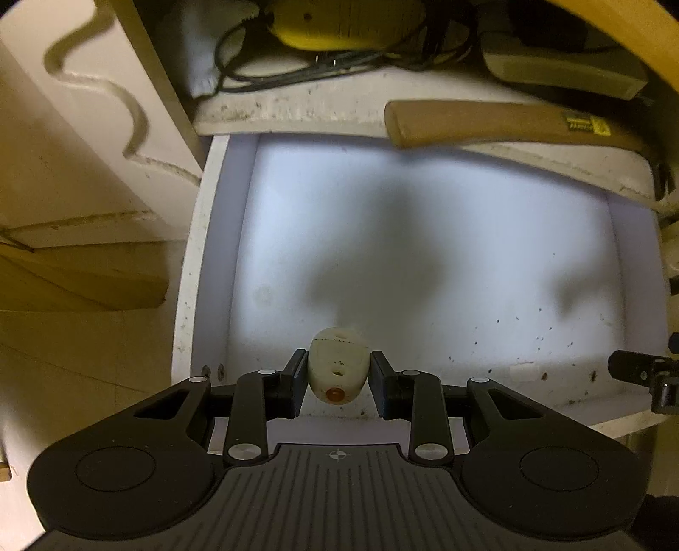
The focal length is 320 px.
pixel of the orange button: (335, 395)
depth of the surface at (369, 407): 0.224 m
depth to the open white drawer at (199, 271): 0.172 m
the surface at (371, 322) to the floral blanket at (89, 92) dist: floral blanket not found
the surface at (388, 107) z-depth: 0.157 m
